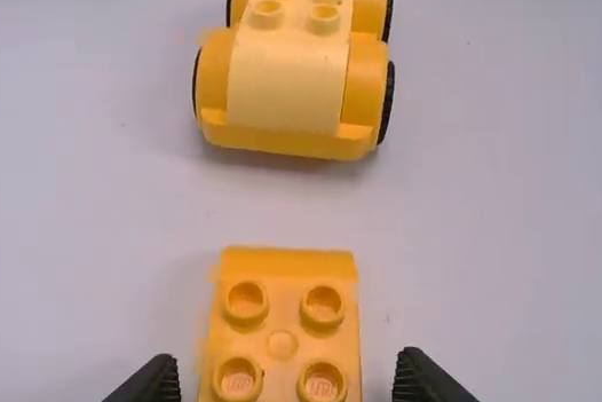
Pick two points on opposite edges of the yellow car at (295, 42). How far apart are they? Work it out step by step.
True size ≈ 5.1 cm
Endpoints: (213, 33), (386, 52)
Size in pixels = √((386 - 213)² + (52 - 33)²) = 174 px
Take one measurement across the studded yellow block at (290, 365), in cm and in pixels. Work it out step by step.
True size ≈ 3.0 cm
Endpoints: (202, 365), (359, 365)
Size in pixels = 359 - 202 = 157 px
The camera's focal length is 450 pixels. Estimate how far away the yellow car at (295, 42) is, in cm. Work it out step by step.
Depth = focal length · true size / size in pixels = 450 · 5.1 / 174 = 13.2 cm
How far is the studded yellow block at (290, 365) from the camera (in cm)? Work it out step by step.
Depth = focal length · true size / size in pixels = 450 · 3.0 / 157 = 8.6 cm
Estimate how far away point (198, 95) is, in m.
0.131
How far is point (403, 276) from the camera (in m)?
0.125
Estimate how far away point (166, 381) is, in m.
0.084
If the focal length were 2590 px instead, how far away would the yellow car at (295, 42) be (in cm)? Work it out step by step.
Depth = focal length · true size / size in pixels = 2590 · 5.1 / 174 = 75.9 cm
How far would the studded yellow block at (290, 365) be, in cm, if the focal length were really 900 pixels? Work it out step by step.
Depth = focal length · true size / size in pixels = 900 · 3.0 / 157 = 17.2 cm
